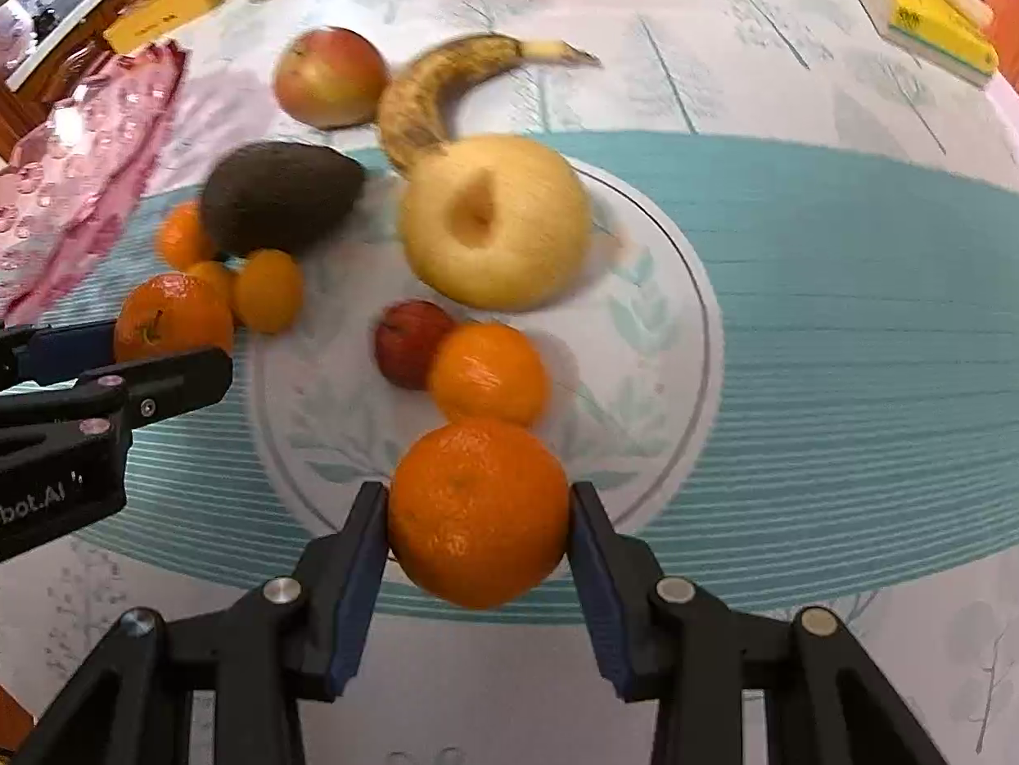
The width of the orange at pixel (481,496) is 3.9 cm.
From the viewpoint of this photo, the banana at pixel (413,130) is 22.2 cm away.
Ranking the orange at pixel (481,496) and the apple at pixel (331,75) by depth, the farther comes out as the apple.
